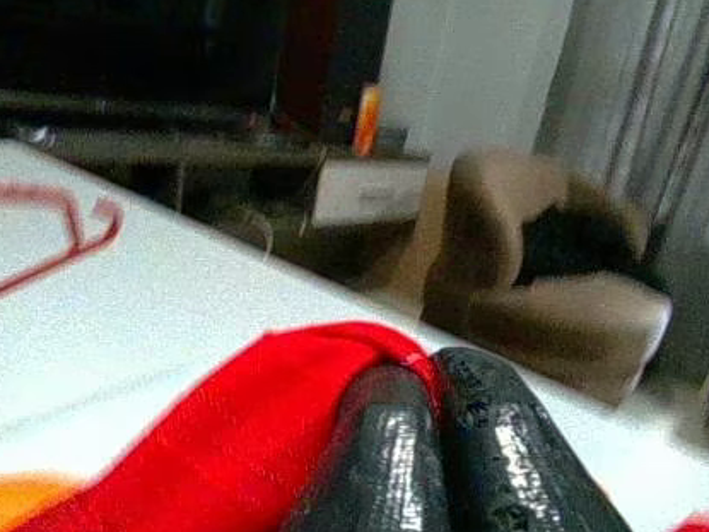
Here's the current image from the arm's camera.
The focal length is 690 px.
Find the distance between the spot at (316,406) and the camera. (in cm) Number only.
9.3
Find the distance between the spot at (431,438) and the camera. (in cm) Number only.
7.1
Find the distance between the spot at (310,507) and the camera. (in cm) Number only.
6.4
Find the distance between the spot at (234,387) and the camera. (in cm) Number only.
9.7
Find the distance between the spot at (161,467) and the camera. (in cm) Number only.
9.4
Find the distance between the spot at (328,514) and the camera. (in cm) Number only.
6.2
